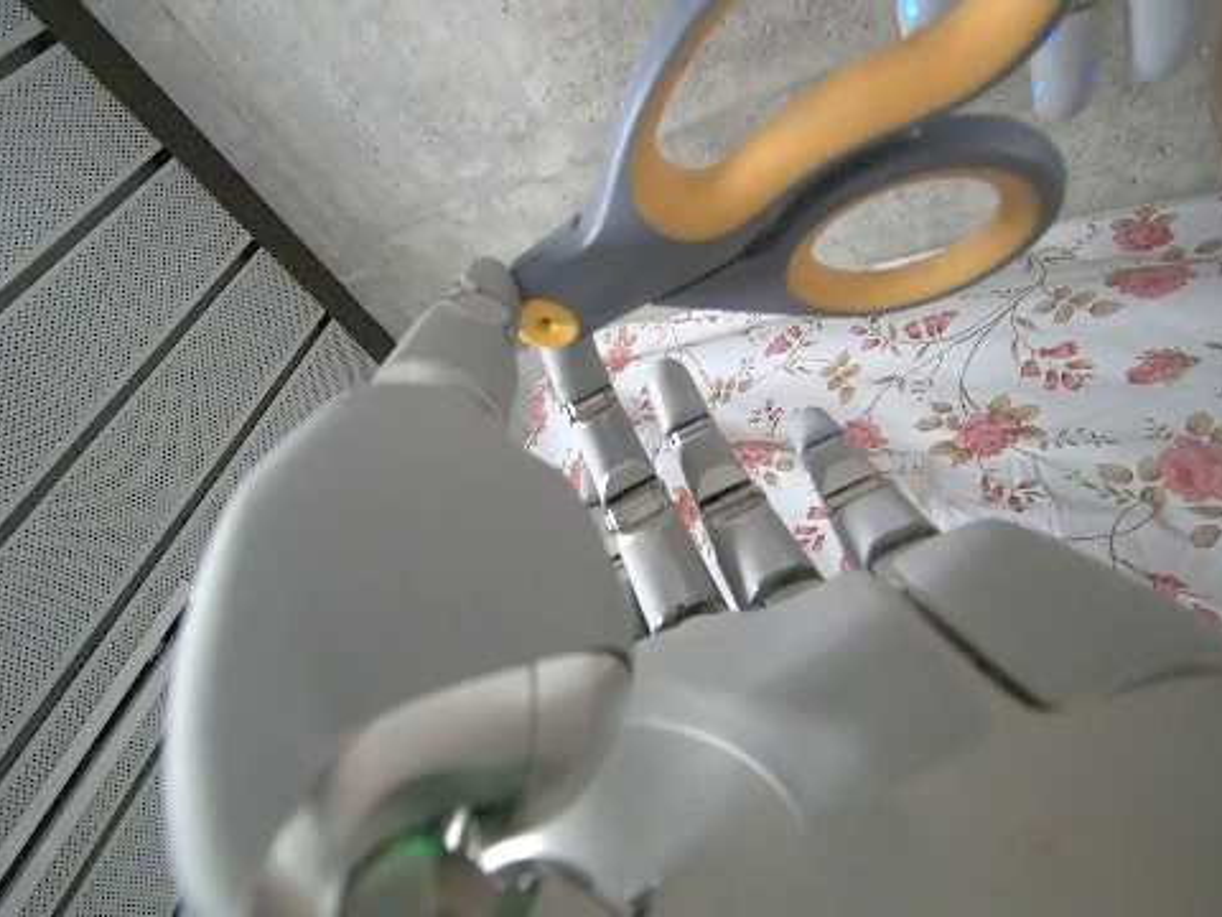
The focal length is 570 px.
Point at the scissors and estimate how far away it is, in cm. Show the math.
Position in the image: (693, 238)
Edges: (604, 173), (1062, 173)
Span in the image = 1062 - 604 = 458 px
Real span ~ 7.8 cm
Distance from the camera = focal length * real span / span in the image = 570 * 7.8 / 458 = 9.7 cm
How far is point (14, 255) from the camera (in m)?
0.944
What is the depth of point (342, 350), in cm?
140.4
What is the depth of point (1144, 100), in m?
0.651
